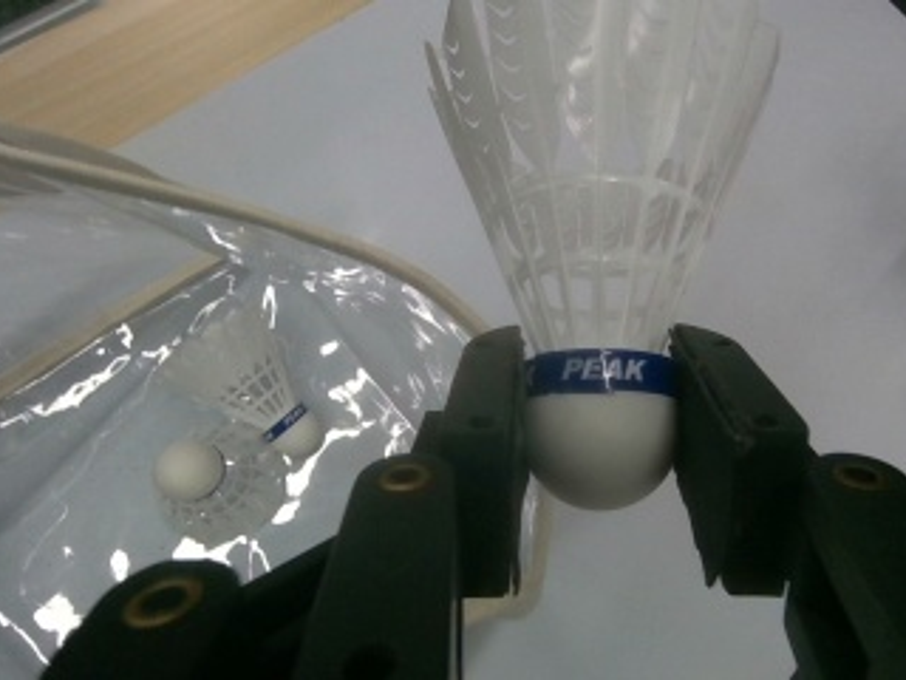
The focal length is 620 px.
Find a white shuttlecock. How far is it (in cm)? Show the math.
Location: (222, 366)
Edges: (200, 334), (314, 448)
Span in pixels = sqrt((314 - 200)^2 + (448 - 334)^2) = 161 px
True span ≈ 8.7 cm
Depth = focal length * true span / span in pixels = 620 * 8.7 / 161 = 33.5 cm
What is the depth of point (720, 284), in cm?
42.3
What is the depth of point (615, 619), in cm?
35.2
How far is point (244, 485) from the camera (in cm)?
31.2
